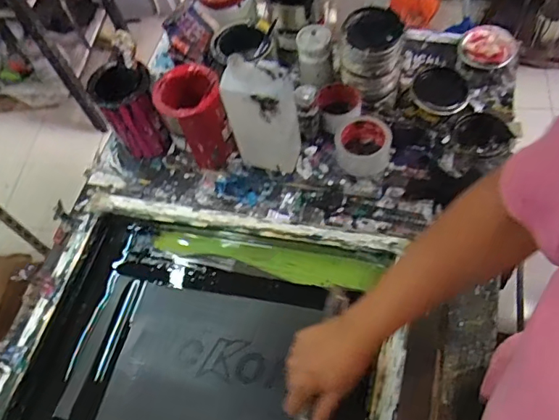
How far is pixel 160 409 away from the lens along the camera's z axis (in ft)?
2.266

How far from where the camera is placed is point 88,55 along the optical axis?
2097 millimetres

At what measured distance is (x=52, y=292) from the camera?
783 millimetres

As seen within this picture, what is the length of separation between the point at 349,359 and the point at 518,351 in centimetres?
20.6

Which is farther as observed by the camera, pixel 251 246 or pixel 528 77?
pixel 528 77

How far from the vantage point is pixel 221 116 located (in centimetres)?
79.6

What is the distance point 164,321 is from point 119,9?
184.8 cm

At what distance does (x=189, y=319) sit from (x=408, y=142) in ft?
1.595

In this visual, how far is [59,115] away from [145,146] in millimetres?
1455

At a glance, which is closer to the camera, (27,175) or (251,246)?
(251,246)

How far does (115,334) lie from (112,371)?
0.068 meters

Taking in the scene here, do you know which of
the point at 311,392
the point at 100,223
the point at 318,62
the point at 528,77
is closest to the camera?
the point at 311,392

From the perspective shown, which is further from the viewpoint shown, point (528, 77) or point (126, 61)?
point (528, 77)

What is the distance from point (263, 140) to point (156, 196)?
0.228 metres

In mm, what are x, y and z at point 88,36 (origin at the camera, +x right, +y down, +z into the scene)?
(-771, -699, 2039)

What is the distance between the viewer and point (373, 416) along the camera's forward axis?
2.001 feet

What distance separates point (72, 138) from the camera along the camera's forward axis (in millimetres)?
2209

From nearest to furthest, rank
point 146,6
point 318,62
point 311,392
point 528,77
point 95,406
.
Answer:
point 311,392
point 95,406
point 318,62
point 528,77
point 146,6

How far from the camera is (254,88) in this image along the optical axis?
27.99 inches

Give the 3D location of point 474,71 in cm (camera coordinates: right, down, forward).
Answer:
(38.8, -27.5, 96.1)

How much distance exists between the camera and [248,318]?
0.743 m

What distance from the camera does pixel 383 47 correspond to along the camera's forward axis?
828mm

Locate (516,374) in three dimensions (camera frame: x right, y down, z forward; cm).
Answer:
(18.2, 12.6, 35.9)
